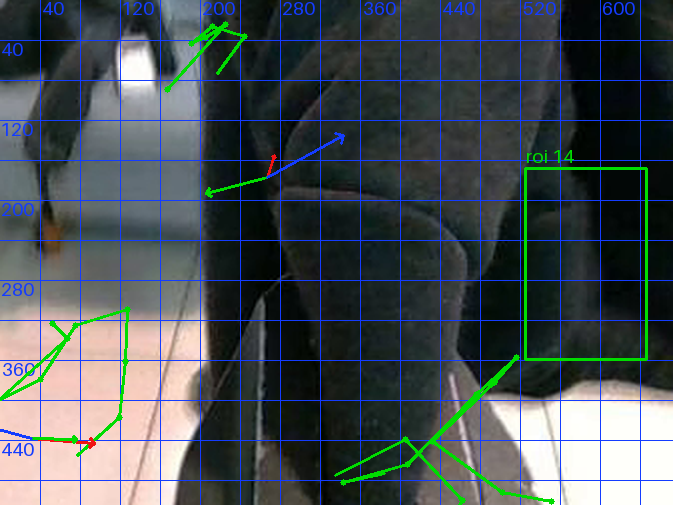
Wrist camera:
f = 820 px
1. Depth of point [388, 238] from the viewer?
7.5 cm.
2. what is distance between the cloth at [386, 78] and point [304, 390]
3.8 cm.
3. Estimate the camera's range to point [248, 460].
6.8 cm.
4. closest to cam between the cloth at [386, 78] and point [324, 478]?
Point [324, 478].
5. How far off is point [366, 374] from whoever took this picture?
7.1 cm.
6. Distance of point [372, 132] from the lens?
8.7 cm.
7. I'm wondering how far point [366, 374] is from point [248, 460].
1.2 cm.
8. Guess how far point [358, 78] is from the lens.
9.0 cm.
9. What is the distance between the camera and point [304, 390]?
7.2 cm.
